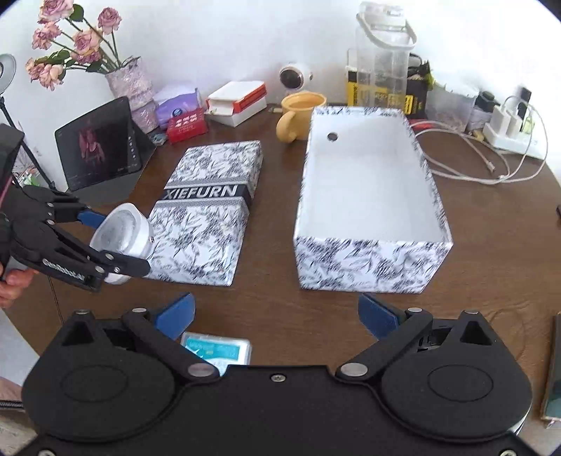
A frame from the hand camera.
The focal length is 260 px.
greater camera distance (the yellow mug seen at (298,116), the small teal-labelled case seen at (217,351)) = the yellow mug
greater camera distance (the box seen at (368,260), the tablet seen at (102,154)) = the tablet
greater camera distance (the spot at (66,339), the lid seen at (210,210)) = the lid seen at (210,210)
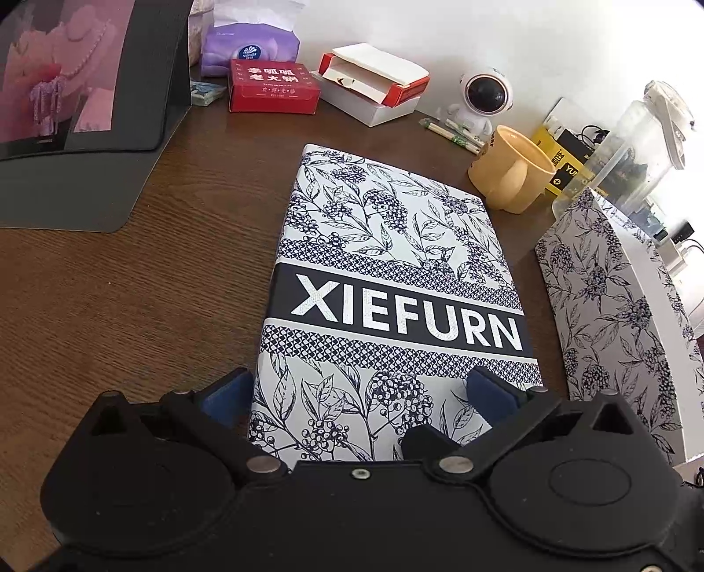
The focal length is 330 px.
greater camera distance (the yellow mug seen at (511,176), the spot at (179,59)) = the yellow mug seen at (511,176)
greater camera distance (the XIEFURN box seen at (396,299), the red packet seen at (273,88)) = the red packet
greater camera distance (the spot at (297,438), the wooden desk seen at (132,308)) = the wooden desk seen at (132,308)
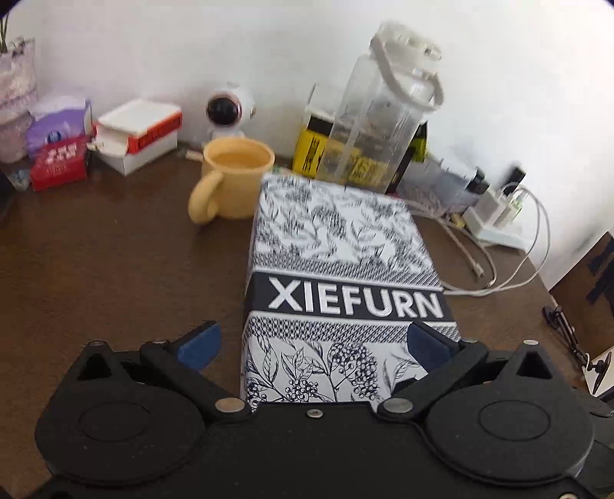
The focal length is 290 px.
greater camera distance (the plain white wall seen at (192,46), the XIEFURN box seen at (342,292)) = the plain white wall
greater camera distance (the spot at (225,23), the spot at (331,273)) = the spot at (225,23)
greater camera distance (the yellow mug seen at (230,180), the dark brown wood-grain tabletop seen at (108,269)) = the yellow mug
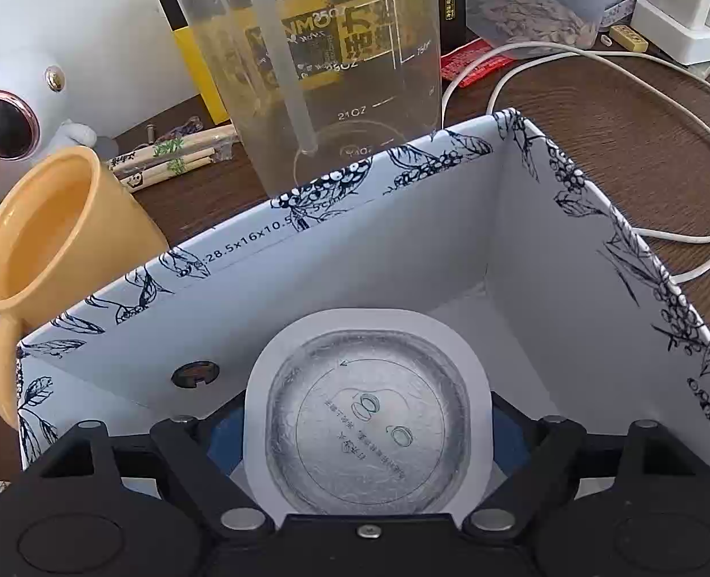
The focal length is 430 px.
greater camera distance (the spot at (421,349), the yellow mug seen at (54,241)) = the yellow mug seen at (54,241)
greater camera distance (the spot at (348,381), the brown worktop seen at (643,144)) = the brown worktop seen at (643,144)
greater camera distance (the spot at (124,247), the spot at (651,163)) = the spot at (651,163)
